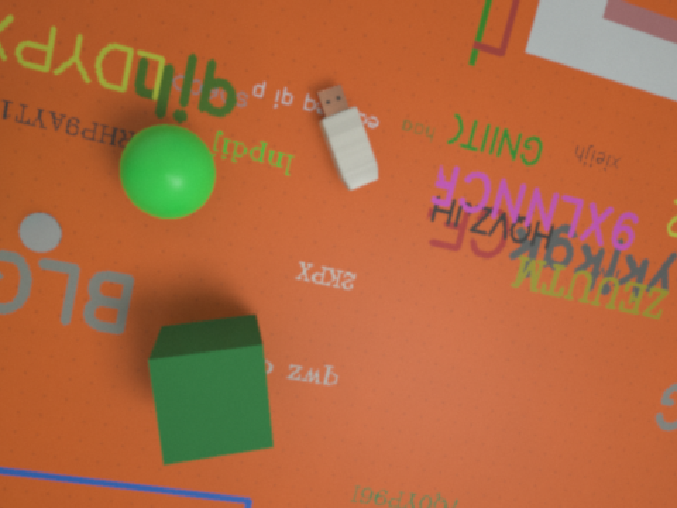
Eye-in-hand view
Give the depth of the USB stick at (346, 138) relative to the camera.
I'd say 0.240 meters.
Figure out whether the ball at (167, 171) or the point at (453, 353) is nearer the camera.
The ball at (167, 171) is closer.
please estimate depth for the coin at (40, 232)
0.223 meters from the camera.
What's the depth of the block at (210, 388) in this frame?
It's 0.207 meters away.
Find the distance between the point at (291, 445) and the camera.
About 0.269 meters.
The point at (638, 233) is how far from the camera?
I'd say 0.294 meters.
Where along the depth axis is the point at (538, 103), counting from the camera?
About 0.269 meters from the camera.
